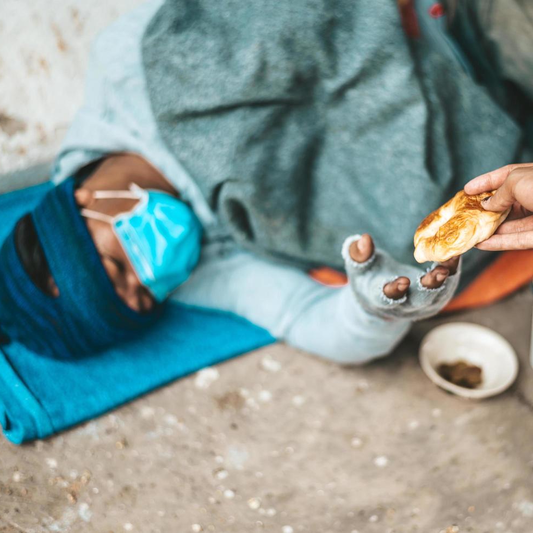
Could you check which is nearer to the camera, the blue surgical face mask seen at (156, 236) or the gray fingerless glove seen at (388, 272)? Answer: the gray fingerless glove
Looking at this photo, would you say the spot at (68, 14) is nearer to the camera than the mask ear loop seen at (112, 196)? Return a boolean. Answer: false
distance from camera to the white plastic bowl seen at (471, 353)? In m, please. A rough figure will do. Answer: ~0.88 metres
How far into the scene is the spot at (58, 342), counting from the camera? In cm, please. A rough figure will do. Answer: ~83 centimetres
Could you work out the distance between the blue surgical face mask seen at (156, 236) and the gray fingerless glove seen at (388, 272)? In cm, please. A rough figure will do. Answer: ~26 centimetres
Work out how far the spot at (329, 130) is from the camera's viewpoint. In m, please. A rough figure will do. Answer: ~0.93 metres
